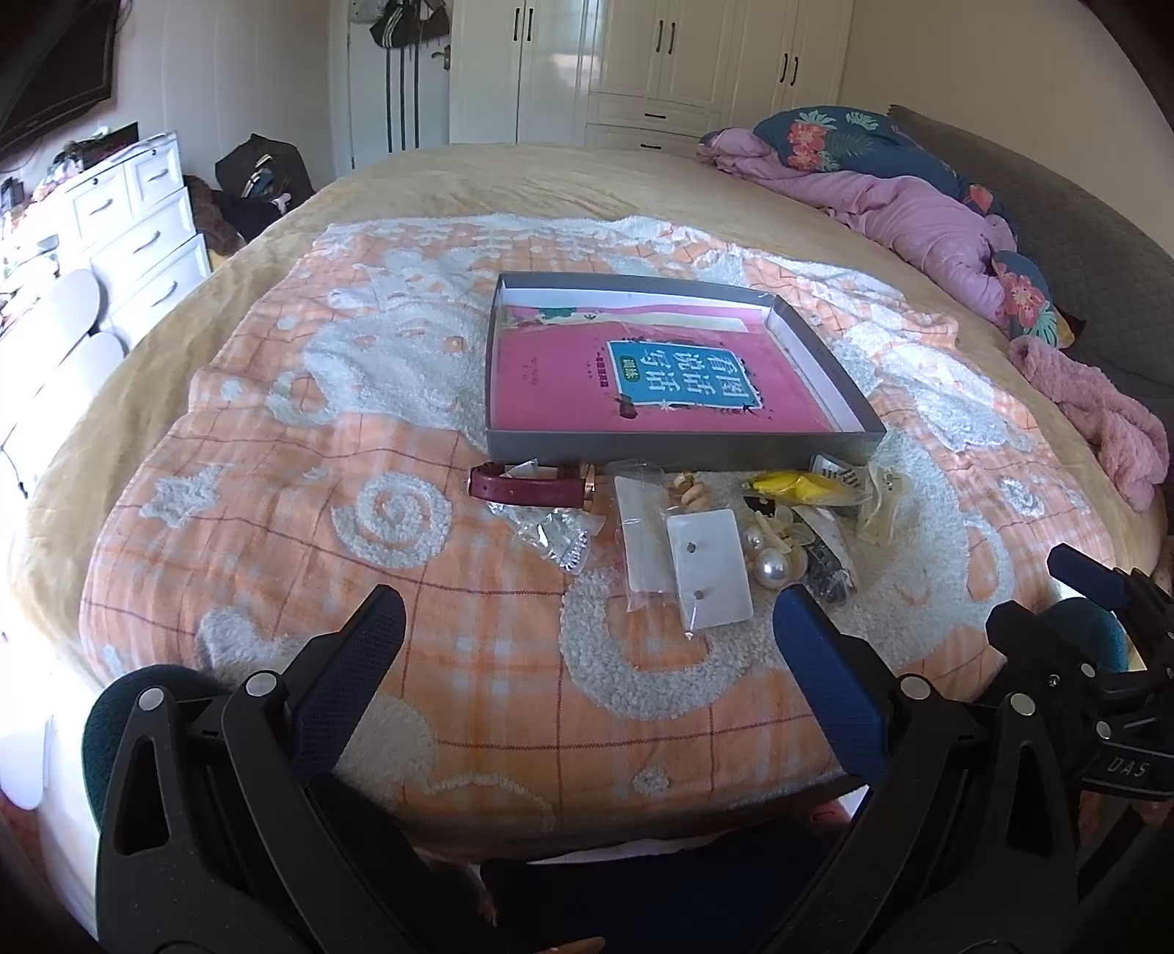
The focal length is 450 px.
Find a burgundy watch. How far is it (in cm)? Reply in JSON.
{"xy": [572, 488], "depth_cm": 24.0}
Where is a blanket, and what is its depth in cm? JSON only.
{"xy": [532, 710], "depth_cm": 19.1}
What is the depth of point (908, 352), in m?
0.470
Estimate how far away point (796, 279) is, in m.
0.536
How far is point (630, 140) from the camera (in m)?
2.146
